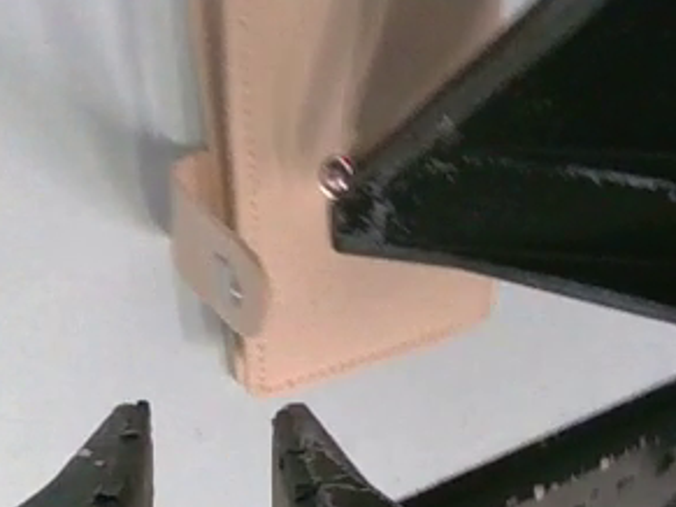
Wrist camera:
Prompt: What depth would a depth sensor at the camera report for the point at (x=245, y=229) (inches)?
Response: About 8.6 inches.

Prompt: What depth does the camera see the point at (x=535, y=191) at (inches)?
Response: About 7.8 inches.

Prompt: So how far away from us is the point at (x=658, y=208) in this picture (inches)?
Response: About 7.3 inches.

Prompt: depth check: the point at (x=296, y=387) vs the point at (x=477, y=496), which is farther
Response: The point at (x=477, y=496).

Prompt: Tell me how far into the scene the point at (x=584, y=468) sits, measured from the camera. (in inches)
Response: About 13.9 inches.

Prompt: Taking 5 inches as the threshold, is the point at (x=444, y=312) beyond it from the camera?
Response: Yes.

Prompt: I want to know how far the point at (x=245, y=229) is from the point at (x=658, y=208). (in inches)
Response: About 3.3 inches.

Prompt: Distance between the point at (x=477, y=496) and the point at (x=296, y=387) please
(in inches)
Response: About 4.3 inches.

